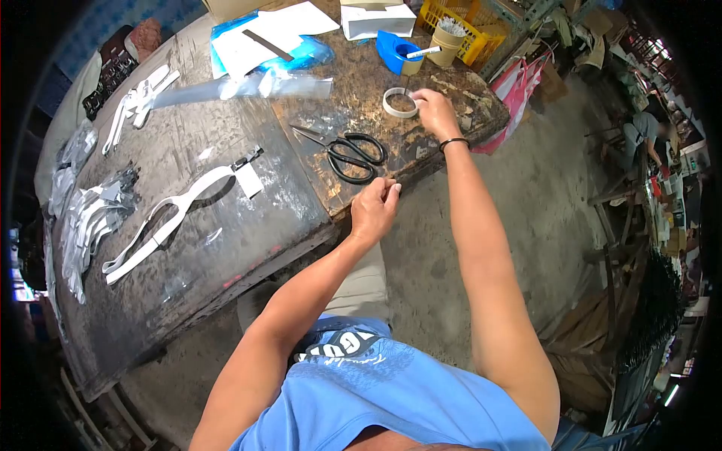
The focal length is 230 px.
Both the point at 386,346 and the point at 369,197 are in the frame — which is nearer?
the point at 386,346

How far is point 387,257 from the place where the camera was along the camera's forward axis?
121.3 cm

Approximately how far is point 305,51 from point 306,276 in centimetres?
58.3

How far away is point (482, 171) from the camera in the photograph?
1.38m

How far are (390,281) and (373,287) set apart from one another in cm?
68.1

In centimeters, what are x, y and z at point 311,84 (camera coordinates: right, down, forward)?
(-13.1, -36.4, 48.5)

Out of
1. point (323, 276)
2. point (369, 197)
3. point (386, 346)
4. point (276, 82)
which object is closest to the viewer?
point (386, 346)

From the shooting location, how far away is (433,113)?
0.37 metres

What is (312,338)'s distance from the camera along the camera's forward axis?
1.142 feet

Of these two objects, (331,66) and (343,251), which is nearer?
(343,251)

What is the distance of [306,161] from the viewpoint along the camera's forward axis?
457mm

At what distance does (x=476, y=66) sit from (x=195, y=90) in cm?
98.5

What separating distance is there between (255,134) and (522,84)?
796mm

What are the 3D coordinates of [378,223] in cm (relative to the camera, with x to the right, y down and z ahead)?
(2.4, -1.1, 37.7)

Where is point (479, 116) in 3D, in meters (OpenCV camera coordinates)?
(0.307, -0.300, 0.499)

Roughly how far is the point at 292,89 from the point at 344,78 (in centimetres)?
13.5

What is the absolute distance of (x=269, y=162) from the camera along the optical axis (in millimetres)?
452

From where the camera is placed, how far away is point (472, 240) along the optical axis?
12.39 inches

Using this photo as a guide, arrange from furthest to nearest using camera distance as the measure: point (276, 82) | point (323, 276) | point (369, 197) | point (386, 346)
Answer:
1. point (276, 82)
2. point (369, 197)
3. point (323, 276)
4. point (386, 346)

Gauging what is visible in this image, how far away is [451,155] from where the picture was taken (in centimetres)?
35.3

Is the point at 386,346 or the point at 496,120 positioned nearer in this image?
the point at 386,346

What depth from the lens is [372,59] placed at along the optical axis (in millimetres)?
507

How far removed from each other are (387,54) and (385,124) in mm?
213
